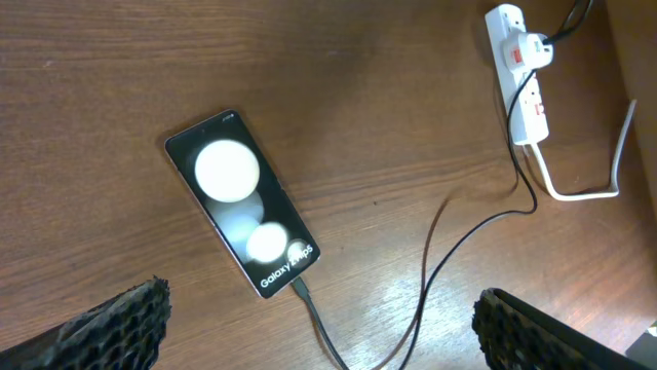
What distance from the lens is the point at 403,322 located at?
0.38 m

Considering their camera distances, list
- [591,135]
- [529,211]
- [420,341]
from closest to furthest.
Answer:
[420,341]
[529,211]
[591,135]

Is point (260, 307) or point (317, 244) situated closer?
point (260, 307)

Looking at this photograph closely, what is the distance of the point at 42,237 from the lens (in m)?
0.24

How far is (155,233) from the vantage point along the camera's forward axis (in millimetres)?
273

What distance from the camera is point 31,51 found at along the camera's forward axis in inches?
9.81

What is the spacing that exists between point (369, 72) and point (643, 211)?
0.69m

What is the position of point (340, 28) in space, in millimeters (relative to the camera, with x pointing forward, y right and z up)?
(381, 13, 180)

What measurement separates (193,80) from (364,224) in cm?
22.2

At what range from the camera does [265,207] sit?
31.1 cm

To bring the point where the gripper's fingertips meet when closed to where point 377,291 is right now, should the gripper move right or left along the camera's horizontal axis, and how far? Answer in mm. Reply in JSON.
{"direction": "right", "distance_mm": 53}

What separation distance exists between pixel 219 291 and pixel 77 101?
19.1cm

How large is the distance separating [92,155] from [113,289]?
10.5cm

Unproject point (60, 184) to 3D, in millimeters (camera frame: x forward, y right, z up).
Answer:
(248, -202, 1)

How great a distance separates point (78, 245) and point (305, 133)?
215mm

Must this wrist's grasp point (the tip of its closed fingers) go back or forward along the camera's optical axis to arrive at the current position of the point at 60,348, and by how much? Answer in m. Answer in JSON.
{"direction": "back", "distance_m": 0.036}

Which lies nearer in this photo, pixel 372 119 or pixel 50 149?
pixel 50 149

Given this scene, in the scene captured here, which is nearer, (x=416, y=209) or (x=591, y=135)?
(x=416, y=209)

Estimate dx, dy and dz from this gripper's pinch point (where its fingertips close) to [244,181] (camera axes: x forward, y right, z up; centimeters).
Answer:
(20.8, -7.6, 3.7)

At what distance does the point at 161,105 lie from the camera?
286mm

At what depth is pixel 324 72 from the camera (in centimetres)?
36.5

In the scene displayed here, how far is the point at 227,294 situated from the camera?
0.962 ft

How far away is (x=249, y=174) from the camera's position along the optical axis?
306 mm

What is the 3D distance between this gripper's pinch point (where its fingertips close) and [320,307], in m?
0.25

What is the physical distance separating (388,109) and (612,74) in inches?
23.64

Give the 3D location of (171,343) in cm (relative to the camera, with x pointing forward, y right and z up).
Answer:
(26.9, -12.8, -12.9)

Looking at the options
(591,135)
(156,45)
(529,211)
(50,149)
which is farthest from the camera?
(591,135)
